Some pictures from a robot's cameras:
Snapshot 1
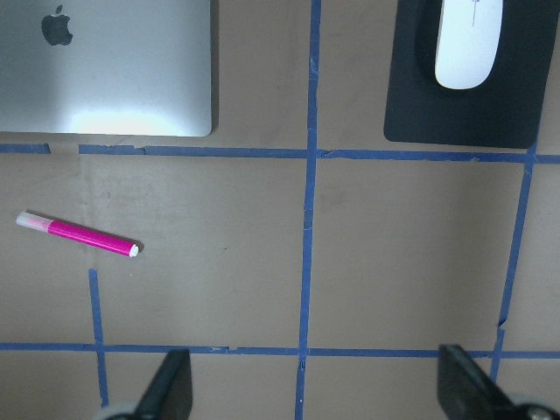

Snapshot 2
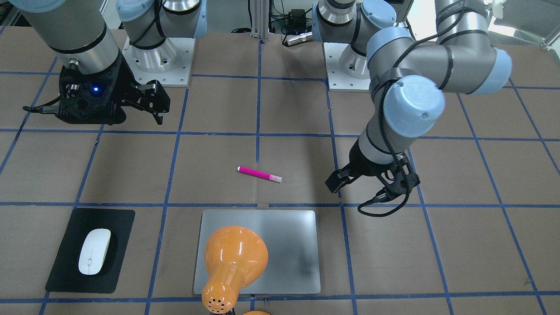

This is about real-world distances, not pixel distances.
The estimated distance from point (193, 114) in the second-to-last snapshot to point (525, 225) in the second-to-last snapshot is 15.2 in.
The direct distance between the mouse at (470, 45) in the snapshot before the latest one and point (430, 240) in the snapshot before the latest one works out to 8.1 in.
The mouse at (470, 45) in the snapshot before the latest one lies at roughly 15.5 in from the camera.
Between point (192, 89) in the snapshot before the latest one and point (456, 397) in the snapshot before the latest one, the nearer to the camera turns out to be point (456, 397) in the snapshot before the latest one.
